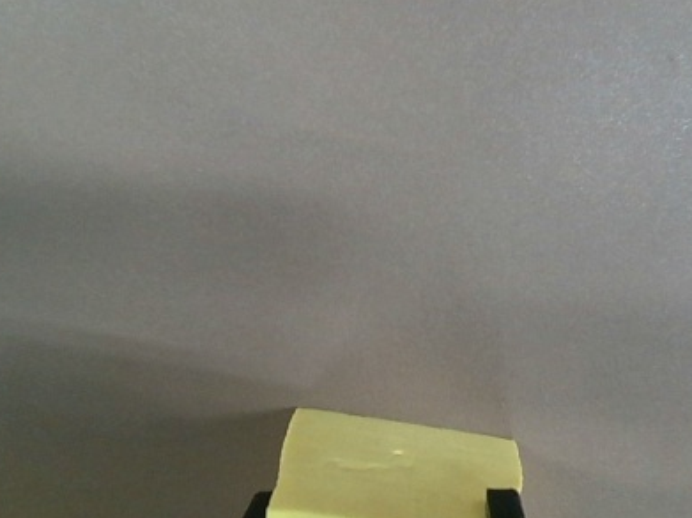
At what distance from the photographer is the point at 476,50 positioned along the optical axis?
178 mm

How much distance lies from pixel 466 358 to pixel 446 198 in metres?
0.045

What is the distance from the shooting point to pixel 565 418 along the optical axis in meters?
0.188

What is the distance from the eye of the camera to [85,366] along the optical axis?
19.9cm

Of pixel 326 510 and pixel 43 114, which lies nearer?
pixel 326 510

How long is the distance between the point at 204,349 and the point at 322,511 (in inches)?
2.88

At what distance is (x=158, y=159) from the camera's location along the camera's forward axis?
19.0cm

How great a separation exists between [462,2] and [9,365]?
158mm

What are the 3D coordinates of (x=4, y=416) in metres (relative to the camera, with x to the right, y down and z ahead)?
(-0.095, 0.045, 0.204)

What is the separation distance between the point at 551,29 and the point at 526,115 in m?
0.023

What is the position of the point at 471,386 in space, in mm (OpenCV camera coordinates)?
(35, 36, 189)

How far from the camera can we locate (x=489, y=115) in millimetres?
179

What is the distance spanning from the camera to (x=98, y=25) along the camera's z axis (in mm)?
187

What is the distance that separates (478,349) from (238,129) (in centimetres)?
8.8

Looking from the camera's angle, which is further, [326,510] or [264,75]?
[264,75]

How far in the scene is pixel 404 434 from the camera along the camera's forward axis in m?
0.180

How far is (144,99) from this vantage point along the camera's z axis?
0.618ft

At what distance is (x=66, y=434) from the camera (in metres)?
0.203

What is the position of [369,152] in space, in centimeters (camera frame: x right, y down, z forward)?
(0.7, -2.8, 18.4)

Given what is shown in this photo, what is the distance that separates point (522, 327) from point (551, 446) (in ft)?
0.118

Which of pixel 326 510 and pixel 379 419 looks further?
pixel 379 419
